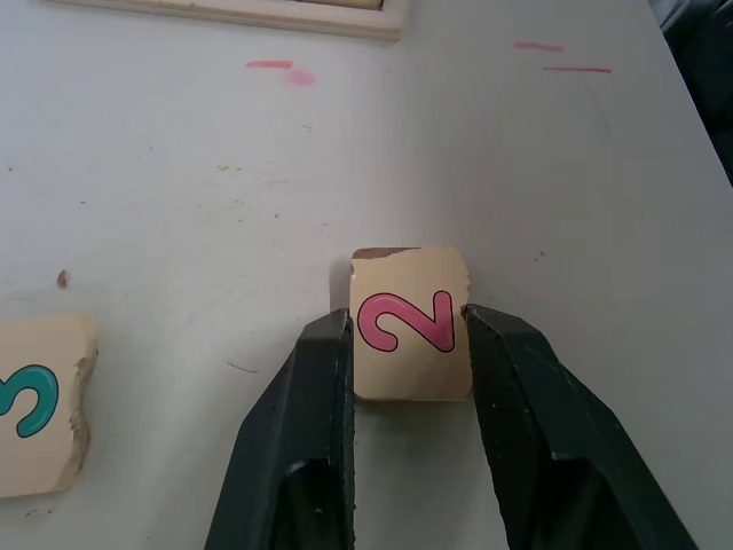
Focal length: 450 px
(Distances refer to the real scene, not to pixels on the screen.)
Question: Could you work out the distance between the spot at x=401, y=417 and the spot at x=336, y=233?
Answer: 4.8 cm

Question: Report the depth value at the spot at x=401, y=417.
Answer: 9.6 cm

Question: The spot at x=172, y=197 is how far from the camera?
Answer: 11.9 cm

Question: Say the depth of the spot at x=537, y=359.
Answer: 7.2 cm

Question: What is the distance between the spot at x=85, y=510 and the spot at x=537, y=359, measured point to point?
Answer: 8.9 cm

